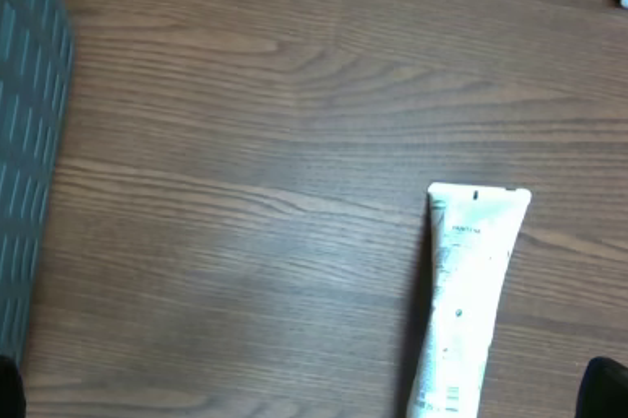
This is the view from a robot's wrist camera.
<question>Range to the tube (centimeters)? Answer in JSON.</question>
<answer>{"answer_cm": 40.0}</answer>
